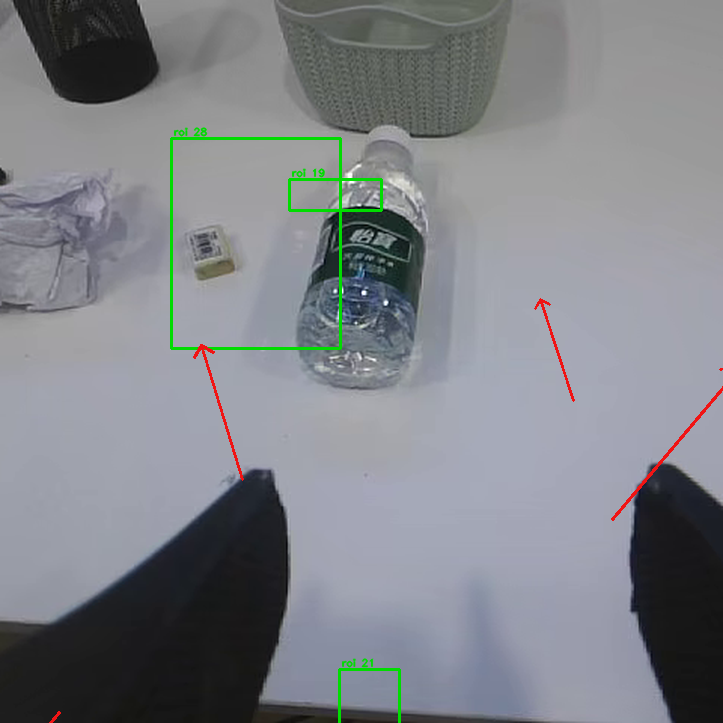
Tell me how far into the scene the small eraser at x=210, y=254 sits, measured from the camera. 44.2 cm
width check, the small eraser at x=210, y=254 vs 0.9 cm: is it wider Yes
